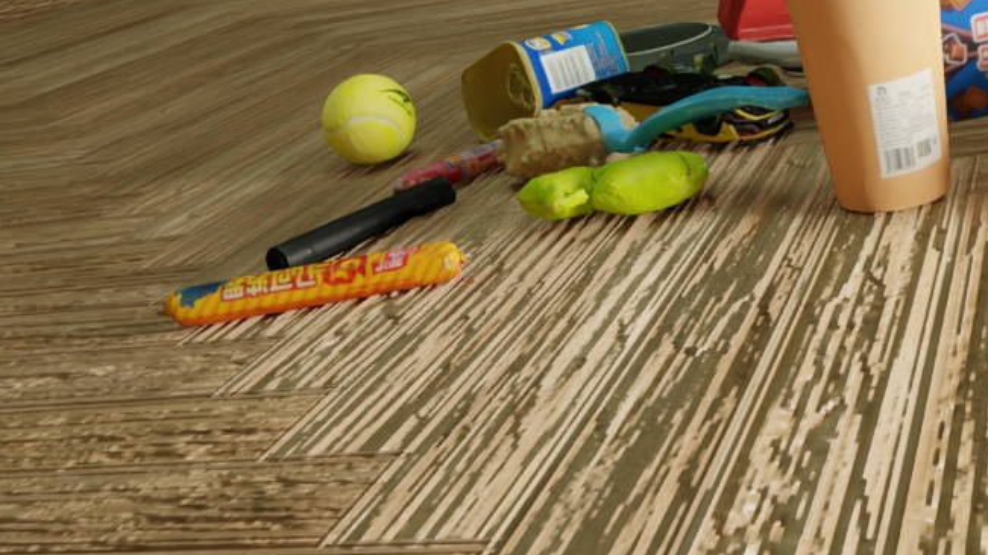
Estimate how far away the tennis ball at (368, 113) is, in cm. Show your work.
Edge pixels: (320, 119), (416, 119)
Actual span ≈ 6.9 cm
Span in the image = 416 - 320 = 96 px
Focal length ≈ 1390 px
Depth = focal length × actual span / span in the image = 1390 × 6.9 / 96 = 99.9 cm
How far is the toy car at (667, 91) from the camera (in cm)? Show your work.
Edge pixels: (583, 88), (782, 85)
Actual span ≈ 13.0 cm
Span in the image = √((782 - 583)² + (88 - 85)²) = 199 px
Depth = focal length × actual span / span in the image = 1390 × 13.0 / 199 = 90.8 cm
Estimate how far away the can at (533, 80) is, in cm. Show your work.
Edge pixels: (465, 109), (617, 33)
Actual span ≈ 12.1 cm
Span in the image = √((617 - 465)² + (109 - 33)²) = 170 px
Depth = focal length × actual span / span in the image = 1390 × 12.1 / 170 = 98.9 cm
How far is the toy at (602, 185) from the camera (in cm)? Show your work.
Edge pixels: (522, 207), (709, 170)
Actual span ≈ 10.4 cm
Span in the image = √((709 - 522)² + (207 - 170)²) = 191 px
Depth = focal length × actual span / span in the image = 1390 × 10.4 / 191 = 75.7 cm
